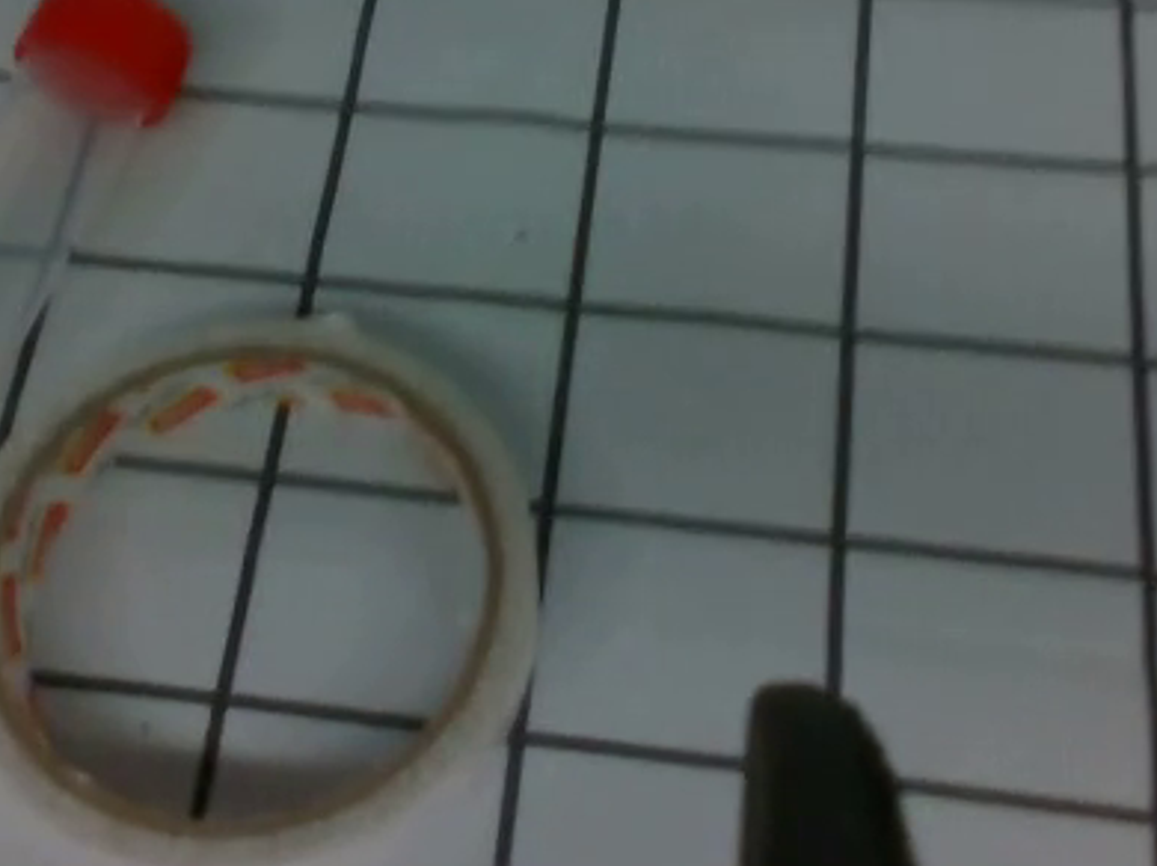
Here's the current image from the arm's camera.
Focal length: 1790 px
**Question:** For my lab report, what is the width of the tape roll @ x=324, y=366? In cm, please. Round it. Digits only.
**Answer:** 10

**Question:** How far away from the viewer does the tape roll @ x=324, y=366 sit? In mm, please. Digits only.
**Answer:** 313

